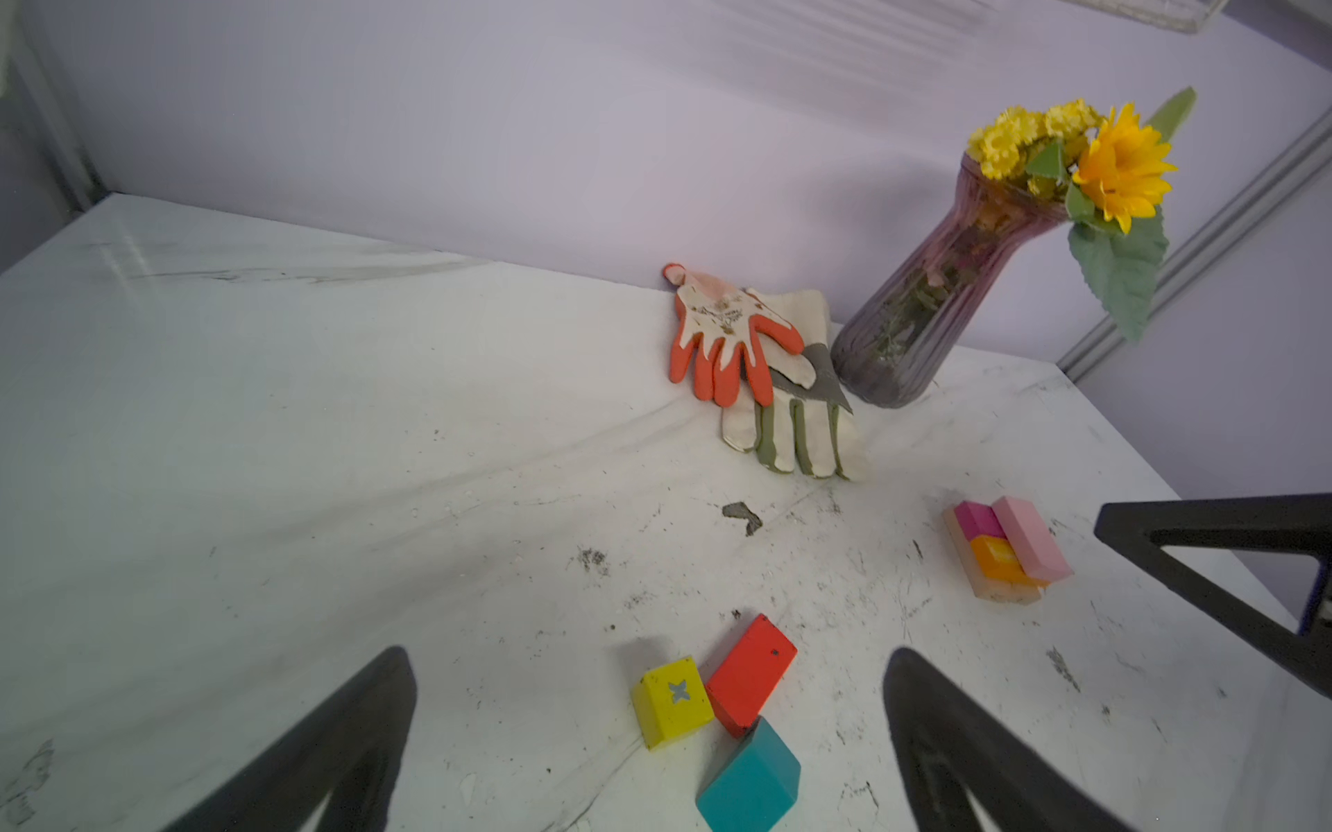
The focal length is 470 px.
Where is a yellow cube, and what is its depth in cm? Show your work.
Location: (673, 706)
Edge pixels: (637, 715), (704, 689)
Apparent span = √((704 - 637)² + (715 - 689)²) = 72 px
Actual span ≈ 3.7 cm
Distance = focal length × actual span / apparent span = 470 × 3.7 / 72 = 24.2 cm
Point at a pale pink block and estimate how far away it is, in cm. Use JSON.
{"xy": [1043, 561], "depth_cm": 35.0}
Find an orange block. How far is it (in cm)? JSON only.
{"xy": [996, 556], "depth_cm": 36.3}
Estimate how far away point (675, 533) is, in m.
0.334
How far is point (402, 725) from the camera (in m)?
0.091
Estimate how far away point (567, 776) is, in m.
0.229
